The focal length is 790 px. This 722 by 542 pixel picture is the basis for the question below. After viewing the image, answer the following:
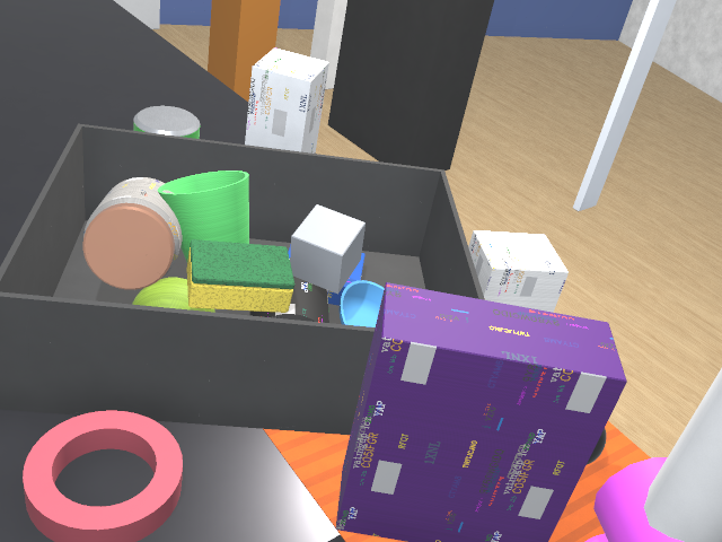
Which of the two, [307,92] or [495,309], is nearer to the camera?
[495,309]

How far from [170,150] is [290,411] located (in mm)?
337

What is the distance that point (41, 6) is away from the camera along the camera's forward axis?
143.0 cm

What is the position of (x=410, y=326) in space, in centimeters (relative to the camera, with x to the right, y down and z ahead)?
(3.2, 3.7, 51.7)

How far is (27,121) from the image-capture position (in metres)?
1.07

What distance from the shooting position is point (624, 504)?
54.2 centimetres

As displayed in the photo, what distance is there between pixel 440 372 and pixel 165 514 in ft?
0.79

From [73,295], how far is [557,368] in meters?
0.50

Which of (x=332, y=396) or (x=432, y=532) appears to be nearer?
(x=432, y=532)

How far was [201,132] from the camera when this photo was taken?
112.9cm

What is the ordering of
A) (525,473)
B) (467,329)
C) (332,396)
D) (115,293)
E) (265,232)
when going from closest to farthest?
(467,329) < (525,473) < (332,396) < (115,293) < (265,232)

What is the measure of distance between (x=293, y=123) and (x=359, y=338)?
0.32 metres

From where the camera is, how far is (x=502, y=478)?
0.57 m

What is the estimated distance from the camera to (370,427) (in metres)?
0.55

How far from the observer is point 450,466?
1.856ft

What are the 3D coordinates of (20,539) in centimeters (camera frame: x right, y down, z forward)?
(-24.4, 19.2, 56.4)

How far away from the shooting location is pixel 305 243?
70.8cm
